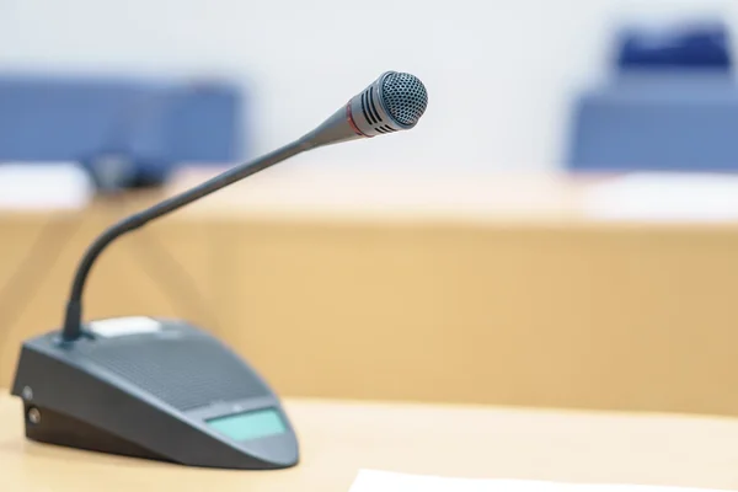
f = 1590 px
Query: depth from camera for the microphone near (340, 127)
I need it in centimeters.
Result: 86.0 centimeters, roughly.
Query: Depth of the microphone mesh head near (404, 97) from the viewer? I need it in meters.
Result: Its depth is about 0.836 meters.
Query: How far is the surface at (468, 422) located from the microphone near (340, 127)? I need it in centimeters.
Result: Around 23.7 centimeters.
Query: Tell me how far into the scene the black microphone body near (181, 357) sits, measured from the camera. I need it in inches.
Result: Roughly 38.0 inches.
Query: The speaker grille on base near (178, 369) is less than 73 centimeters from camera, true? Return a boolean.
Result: false
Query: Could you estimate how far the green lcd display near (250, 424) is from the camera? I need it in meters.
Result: It's about 0.928 meters away.
